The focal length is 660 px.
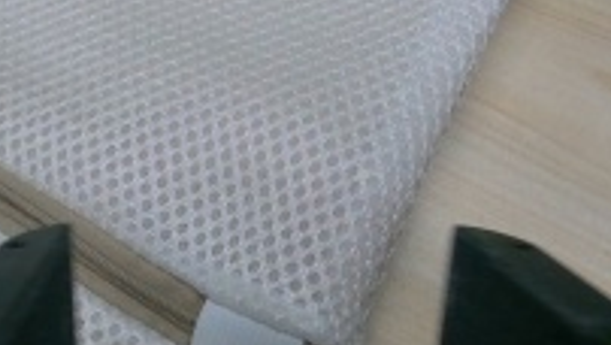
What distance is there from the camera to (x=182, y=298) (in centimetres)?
14.9

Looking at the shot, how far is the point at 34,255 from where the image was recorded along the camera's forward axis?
83 millimetres

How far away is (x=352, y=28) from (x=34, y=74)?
86mm

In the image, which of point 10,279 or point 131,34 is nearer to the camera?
point 10,279

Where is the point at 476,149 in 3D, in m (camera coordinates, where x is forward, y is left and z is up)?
(0.174, -0.042, 0.005)

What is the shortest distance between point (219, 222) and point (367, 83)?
0.173ft

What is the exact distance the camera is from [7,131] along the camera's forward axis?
6.41 inches

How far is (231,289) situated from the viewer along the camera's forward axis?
0.15 metres

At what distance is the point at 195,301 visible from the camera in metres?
0.15

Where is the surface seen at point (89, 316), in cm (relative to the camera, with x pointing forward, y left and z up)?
(14.6, 5.0, -3.3)

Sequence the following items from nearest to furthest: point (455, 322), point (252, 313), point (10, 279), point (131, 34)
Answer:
point (10, 279), point (455, 322), point (252, 313), point (131, 34)

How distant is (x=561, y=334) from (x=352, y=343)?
73 millimetres

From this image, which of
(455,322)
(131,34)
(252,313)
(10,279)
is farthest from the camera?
(131,34)

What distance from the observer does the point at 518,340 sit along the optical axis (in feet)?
0.28

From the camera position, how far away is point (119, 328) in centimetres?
14.5

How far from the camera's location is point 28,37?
0.577 feet

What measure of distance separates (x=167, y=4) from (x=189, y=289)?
0.268 ft

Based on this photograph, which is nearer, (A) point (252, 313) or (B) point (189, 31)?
(A) point (252, 313)

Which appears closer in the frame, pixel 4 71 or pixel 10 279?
pixel 10 279

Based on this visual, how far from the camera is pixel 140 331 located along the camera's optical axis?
146mm

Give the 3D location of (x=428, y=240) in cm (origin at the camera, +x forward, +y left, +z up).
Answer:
(16.5, -2.9, -1.7)

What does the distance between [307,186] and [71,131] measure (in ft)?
0.20

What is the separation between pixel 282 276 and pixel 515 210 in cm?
6.1
